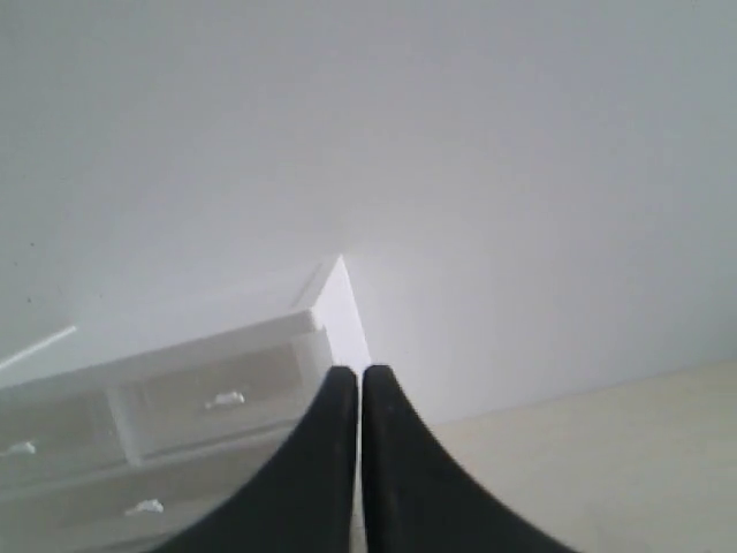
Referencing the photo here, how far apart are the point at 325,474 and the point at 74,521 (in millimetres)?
507

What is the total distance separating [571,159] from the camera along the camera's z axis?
62.5cm

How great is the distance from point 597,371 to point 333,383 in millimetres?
643

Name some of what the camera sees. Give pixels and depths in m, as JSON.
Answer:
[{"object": "drawer", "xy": [209, 404], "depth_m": 0.463}]

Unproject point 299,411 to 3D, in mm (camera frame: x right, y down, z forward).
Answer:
(-55, 130, 464)

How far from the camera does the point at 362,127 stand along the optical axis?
0.624 meters

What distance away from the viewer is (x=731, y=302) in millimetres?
654

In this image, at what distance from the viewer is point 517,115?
61.8cm

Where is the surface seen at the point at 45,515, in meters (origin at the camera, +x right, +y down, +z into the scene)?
(-0.268, 0.220, 0.477)

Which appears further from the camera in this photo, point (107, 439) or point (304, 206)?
point (304, 206)

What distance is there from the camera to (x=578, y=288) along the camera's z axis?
25.73 inches

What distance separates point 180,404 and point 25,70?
0.421m

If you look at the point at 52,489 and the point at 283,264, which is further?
the point at 283,264

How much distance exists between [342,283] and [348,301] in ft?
0.069

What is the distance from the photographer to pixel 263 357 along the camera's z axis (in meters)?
0.439

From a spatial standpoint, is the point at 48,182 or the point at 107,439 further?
the point at 48,182

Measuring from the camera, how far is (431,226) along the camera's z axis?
644mm

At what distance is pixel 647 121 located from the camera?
0.615m
